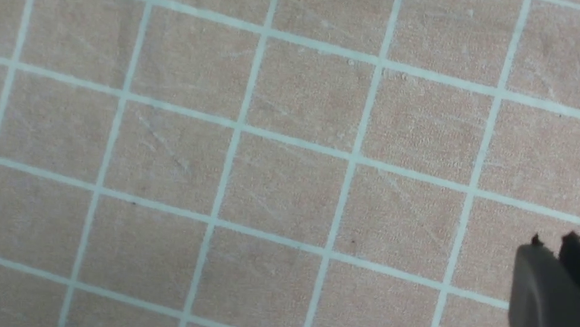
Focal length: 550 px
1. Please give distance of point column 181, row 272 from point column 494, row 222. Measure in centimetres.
~13.1 cm
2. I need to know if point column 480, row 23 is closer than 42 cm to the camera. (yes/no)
yes
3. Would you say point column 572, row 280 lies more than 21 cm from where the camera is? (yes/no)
no
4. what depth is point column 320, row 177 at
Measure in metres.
~0.227 m
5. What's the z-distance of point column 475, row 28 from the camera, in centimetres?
~21.9 cm
